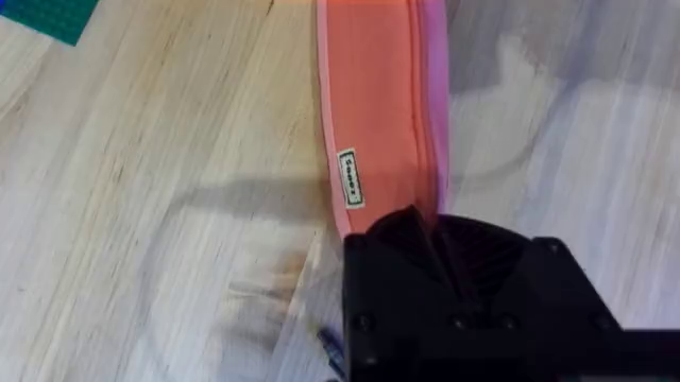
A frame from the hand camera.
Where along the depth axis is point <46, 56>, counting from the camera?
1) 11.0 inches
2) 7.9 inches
1

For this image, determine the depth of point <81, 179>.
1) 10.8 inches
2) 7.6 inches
1

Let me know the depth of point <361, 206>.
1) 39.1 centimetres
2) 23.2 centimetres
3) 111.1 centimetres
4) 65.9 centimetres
2

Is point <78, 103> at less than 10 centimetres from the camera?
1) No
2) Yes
1

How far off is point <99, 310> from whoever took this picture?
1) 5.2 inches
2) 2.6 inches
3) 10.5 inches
3

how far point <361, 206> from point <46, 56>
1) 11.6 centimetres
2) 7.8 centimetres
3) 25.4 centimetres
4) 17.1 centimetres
3

